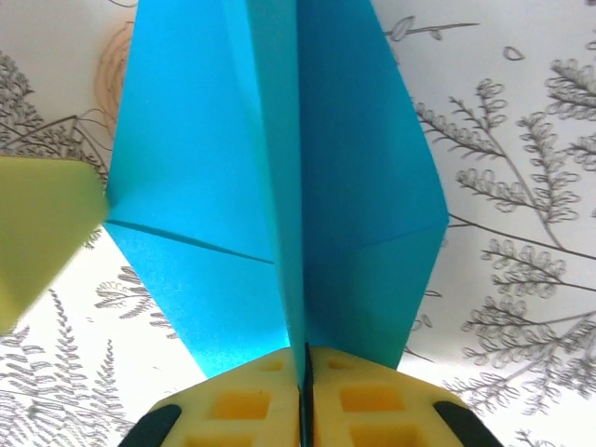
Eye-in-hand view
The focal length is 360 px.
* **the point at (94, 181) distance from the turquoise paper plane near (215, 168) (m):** 0.033
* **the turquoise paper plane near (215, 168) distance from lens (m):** 0.095
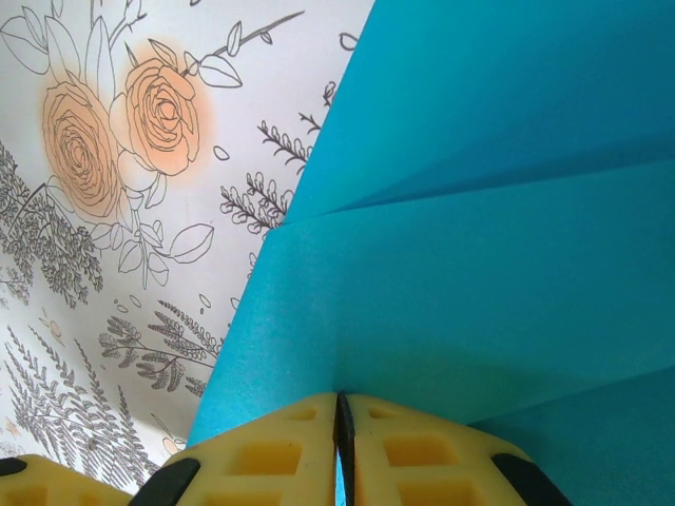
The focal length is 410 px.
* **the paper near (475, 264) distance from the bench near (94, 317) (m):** 0.140
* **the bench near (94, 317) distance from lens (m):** 0.148
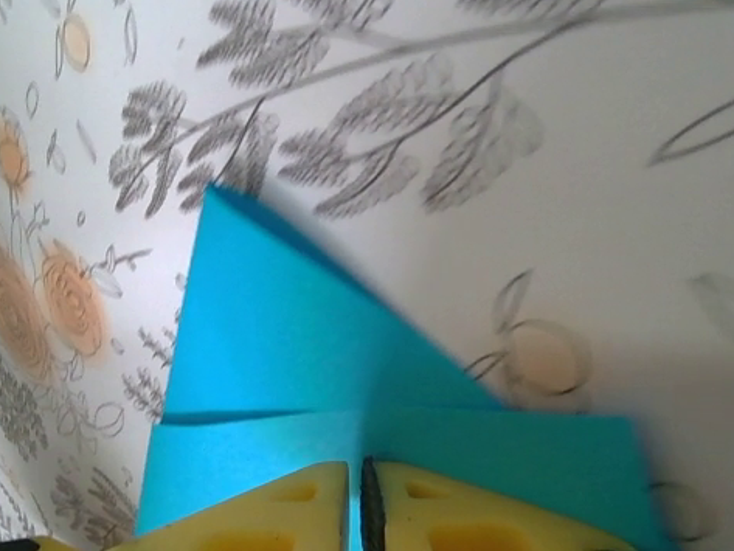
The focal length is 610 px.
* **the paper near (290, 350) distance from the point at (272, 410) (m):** 0.013
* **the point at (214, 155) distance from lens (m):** 0.094
